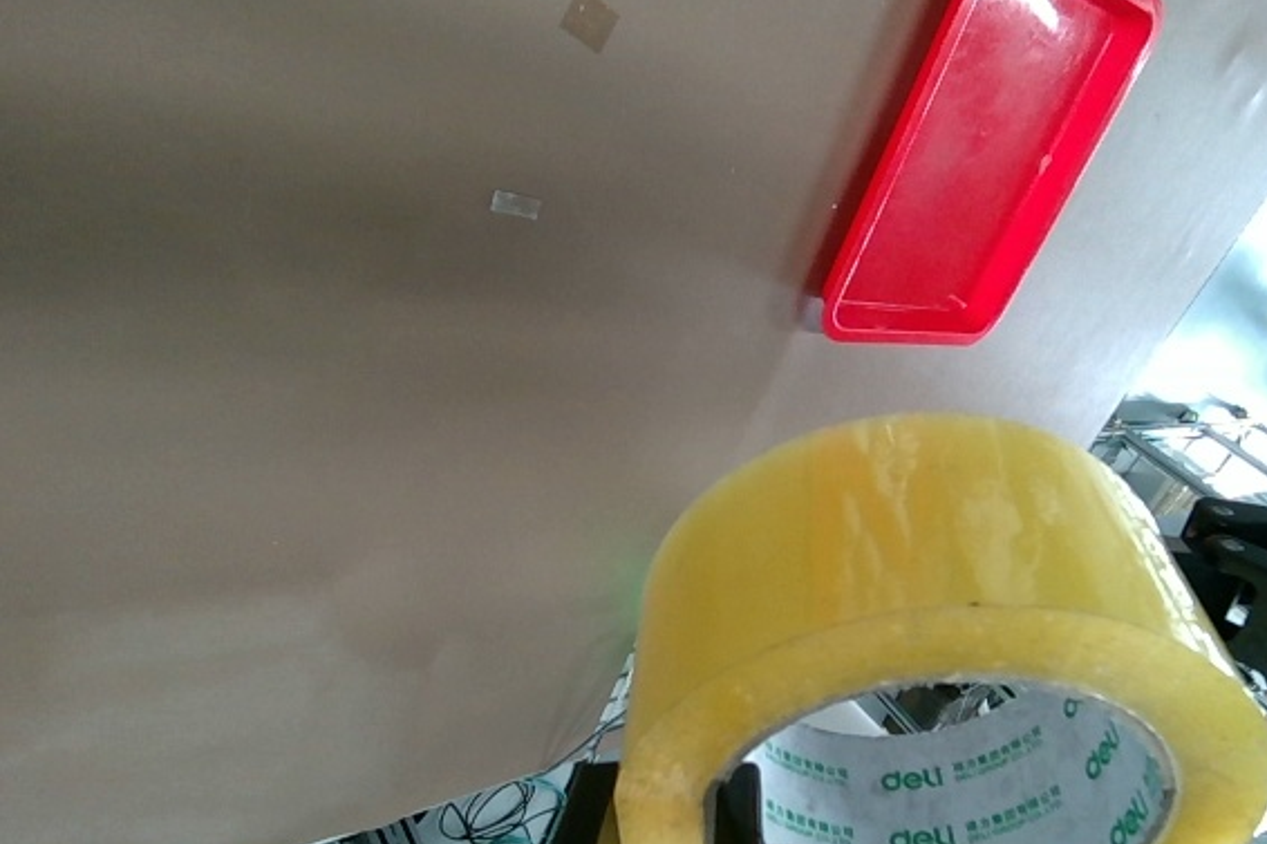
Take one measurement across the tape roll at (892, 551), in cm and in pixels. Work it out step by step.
Actual size ≈ 9.3 cm
Opposite edges: (637, 666), (1243, 693)
Size in pixels = √((1243 − 637)² + (693 − 666)²) = 607 px
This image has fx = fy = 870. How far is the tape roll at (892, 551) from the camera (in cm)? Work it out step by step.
Distance = focal length × actual size ÷ size in pixels = 870 × 9.3 ÷ 607 = 13.3 cm
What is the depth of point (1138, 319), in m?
1.19
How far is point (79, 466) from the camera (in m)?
0.47
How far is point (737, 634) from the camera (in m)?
0.13
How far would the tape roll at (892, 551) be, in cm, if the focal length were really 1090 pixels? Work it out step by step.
Distance = focal length × actual size ÷ size in pixels = 1090 × 9.3 ÷ 607 = 16.7 cm
